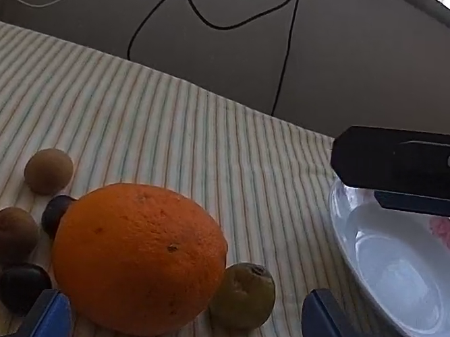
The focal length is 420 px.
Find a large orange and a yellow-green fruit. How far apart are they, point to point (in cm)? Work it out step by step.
Large orange: pixel (137, 255), depth ≈ 14.9 cm
Yellow-green fruit: pixel (243, 303), depth ≈ 18.9 cm
Difference across the image ≈ 5.3 cm
Depth difference = 18.9 - 14.9 = 4.0 cm
Straight-line distance = √(difference across the image² + depth difference²) = √(5.3² + 4.0²) = 6.6 cm
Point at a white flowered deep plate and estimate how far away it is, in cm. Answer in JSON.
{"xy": [419, 269], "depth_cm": 29.1}
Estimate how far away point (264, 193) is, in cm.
29.5
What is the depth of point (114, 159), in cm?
26.5
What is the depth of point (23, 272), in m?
0.160
